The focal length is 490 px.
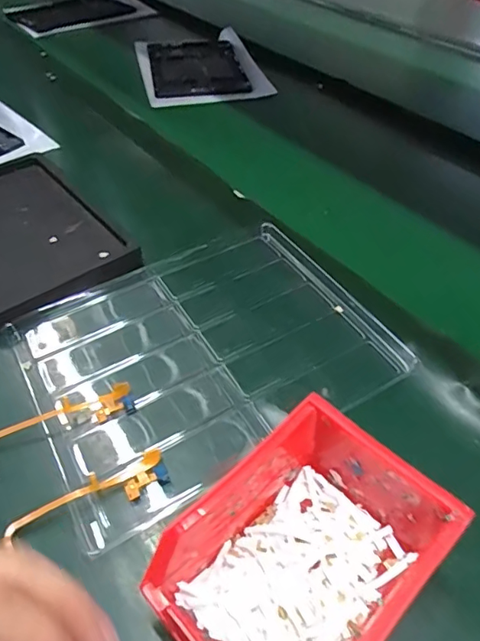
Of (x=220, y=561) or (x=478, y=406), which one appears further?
(x=478, y=406)

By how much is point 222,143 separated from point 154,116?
5.08 inches

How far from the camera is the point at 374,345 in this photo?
41.7 centimetres

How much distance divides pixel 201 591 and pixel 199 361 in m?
0.176

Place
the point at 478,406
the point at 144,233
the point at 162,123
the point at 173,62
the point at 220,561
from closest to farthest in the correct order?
the point at 220,561
the point at 478,406
the point at 144,233
the point at 162,123
the point at 173,62

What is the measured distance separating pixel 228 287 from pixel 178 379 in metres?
0.115

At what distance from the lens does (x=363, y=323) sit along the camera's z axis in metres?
0.442

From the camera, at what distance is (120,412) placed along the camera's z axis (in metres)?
0.371

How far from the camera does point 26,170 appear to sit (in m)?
0.612

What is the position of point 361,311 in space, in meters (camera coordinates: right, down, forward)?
(0.112, -0.008, 0.459)

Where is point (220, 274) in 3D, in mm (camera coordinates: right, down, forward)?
(-19, -45, 484)

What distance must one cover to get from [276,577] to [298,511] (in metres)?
0.044

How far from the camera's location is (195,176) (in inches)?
24.16

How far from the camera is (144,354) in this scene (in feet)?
1.347

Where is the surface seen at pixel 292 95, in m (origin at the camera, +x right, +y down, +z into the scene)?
(0.089, -0.381, 0.839)

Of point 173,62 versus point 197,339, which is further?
point 173,62

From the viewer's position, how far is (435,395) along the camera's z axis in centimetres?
38.0

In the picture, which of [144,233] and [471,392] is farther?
[144,233]

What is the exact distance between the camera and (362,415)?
363mm

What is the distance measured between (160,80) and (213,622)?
839 mm

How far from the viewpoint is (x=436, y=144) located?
86.9 cm

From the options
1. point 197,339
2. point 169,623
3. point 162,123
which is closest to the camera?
point 169,623

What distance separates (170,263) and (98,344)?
0.372 feet
